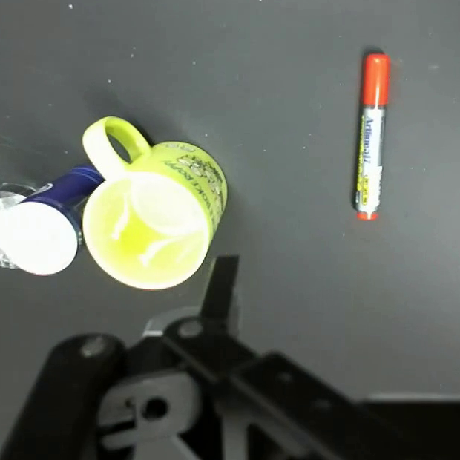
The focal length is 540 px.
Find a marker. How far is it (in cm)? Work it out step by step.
Pixel: (372, 139)
Opposite edges: (365, 220), (377, 51)
Apparent span = √((377 - 365)² + (220 - 51)²) = 169 px
Actual span ≈ 13.5 cm
Depth = focal length · actual span / apparent span = 540 · 13.5 / 169 = 43.1 cm
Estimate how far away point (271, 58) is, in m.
0.422
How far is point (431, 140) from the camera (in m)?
0.441
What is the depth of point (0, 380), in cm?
54.0
